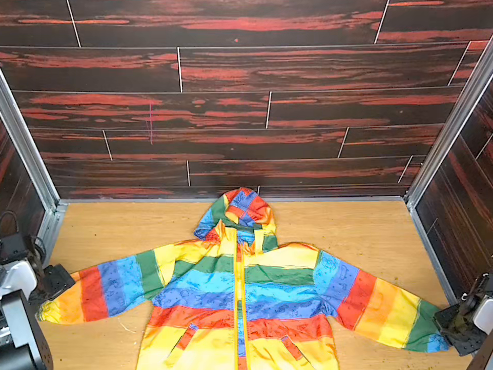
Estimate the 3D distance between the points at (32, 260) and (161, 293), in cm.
35.4
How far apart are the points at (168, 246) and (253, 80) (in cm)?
50.5
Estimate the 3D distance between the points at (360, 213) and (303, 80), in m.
0.48
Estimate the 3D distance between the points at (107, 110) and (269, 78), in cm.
42.6
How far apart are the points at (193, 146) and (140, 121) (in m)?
0.16
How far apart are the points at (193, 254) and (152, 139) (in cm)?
34.6
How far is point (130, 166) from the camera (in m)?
1.14
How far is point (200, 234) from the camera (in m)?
1.12
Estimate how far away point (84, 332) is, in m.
0.95
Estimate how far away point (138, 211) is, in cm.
120.2
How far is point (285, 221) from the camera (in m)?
1.18
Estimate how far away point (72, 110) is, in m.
1.00
